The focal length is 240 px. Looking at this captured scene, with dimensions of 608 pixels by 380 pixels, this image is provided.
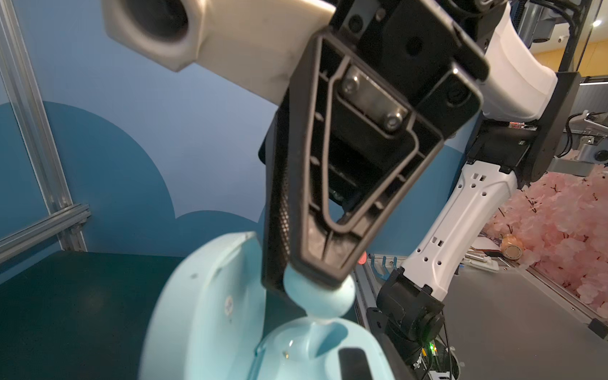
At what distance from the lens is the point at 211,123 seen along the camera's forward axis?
0.540 metres

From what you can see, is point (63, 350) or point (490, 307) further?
point (490, 307)

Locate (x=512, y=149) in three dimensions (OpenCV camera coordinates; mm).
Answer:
(278, -50, 314)

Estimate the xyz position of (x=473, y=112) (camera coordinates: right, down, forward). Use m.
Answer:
(0.070, -0.030, 0.100)

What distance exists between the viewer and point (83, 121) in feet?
1.741

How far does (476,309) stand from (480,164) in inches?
14.47

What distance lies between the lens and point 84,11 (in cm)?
47.7

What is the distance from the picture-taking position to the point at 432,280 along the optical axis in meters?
0.329

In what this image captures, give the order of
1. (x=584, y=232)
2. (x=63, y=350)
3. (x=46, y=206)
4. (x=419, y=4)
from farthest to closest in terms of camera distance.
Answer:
(x=584, y=232), (x=46, y=206), (x=63, y=350), (x=419, y=4)

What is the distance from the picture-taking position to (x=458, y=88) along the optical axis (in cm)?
9.9

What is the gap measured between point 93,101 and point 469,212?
2.323ft

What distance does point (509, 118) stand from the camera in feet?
1.017

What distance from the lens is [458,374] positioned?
37.1 cm

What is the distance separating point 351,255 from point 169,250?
2.195 feet

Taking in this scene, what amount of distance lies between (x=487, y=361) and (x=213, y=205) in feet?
2.080

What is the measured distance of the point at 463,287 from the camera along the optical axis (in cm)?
58.9

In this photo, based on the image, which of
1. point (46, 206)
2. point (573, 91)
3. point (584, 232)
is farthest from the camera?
point (584, 232)

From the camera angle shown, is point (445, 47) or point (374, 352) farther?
point (445, 47)

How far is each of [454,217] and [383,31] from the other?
0.318 metres

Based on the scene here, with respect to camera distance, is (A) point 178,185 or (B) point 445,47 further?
(A) point 178,185

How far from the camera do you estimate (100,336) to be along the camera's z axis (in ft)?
1.274

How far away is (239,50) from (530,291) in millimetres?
860

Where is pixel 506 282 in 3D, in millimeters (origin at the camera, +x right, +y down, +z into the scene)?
(560, 237, 628)
